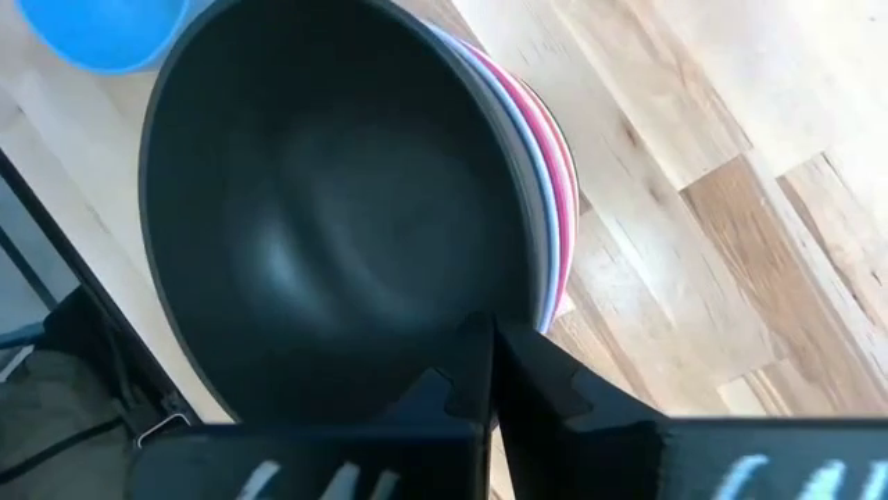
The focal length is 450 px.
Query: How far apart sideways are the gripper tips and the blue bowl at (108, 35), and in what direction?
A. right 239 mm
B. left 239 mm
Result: B
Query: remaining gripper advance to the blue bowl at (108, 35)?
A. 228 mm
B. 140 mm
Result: A
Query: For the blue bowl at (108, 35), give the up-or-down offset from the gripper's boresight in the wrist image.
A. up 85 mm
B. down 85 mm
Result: A
